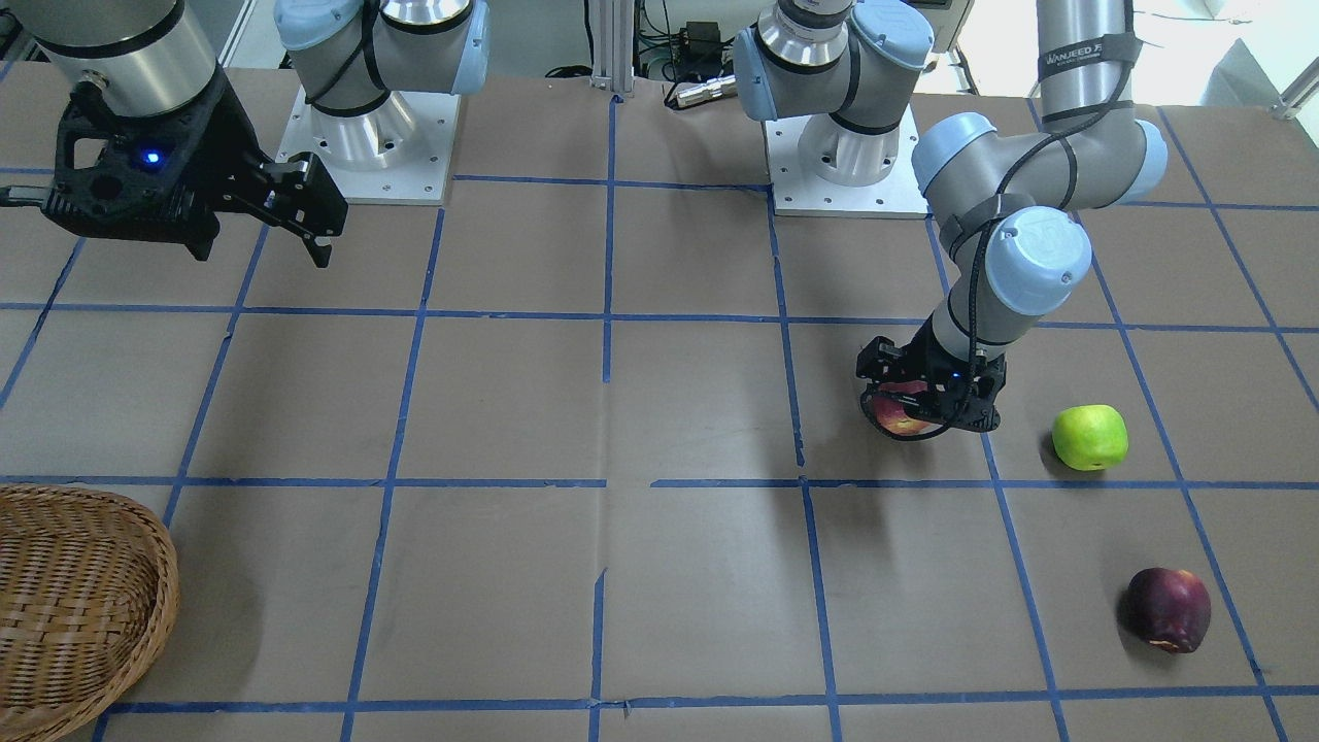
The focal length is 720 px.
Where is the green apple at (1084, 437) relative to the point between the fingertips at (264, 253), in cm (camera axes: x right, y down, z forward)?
80.9, 16.9, 27.5
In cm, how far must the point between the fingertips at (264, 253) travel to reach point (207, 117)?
16.2
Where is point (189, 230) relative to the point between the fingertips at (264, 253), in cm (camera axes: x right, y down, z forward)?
4.9, 1.6, -16.5
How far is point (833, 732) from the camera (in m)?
0.733
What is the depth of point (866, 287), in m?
1.020
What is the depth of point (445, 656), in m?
0.749
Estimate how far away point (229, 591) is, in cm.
77.2
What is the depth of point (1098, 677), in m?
0.770
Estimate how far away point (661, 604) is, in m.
0.784
